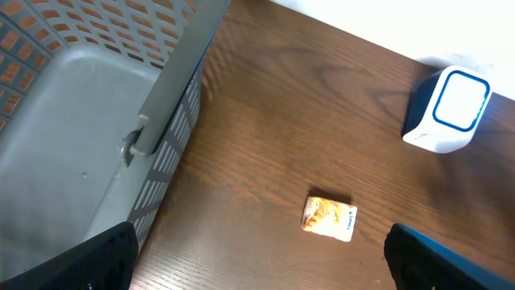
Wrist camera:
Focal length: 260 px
Measured along the approach axis, the fingertips are short of the basket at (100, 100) by 31.6 cm.
The lateral shift required before the jaws line up with the basket is 24.4 cm left.
